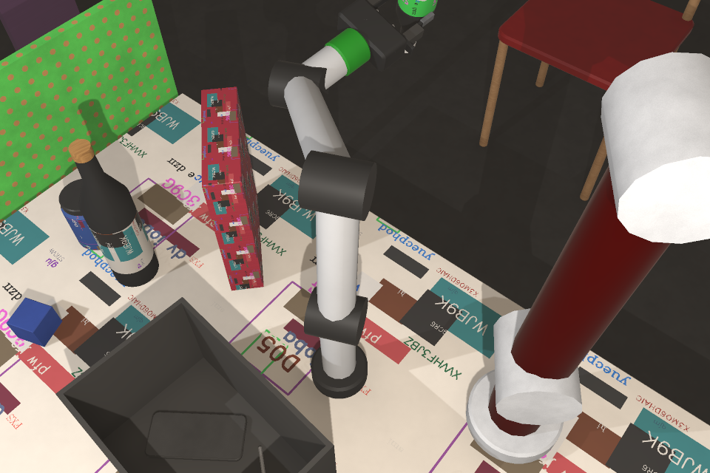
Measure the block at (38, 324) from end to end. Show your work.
Actual size: about 6.6 cm
Edges: (16, 309), (52, 334)
Size in the image = sqrt((52 - 16)^2 + (334 - 309)^2) = 44 px
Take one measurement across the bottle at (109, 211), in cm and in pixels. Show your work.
Actual size: about 7.3 cm
Edges: (87, 223), (132, 201)
Size in the image = sqrt((132 - 87)^2 + (223 - 201)^2) = 50 px
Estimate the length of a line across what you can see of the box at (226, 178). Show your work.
Actual size: about 32.9 cm
Edges: (210, 89), (247, 288)
Size in the image = sqrt((247 - 210)^2 + (288 - 89)^2) = 202 px
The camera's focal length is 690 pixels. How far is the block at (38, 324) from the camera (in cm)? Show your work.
Distance from the camera = focal length * actual size / size in the image = 690 * 6.6 / 44 = 103.5 cm
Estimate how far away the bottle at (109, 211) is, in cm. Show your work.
Distance from the camera = focal length * actual size / size in the image = 690 * 7.3 / 50 = 100.7 cm
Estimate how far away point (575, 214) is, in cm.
217.4
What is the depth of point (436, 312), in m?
1.137
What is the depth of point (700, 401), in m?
1.806
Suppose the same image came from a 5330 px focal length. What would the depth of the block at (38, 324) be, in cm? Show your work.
Distance from the camera = focal length * actual size / size in the image = 5330 * 6.6 / 44 = 799.5 cm
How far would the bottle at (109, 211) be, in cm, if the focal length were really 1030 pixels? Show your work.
Distance from the camera = focal length * actual size / size in the image = 1030 * 7.3 / 50 = 150.4 cm
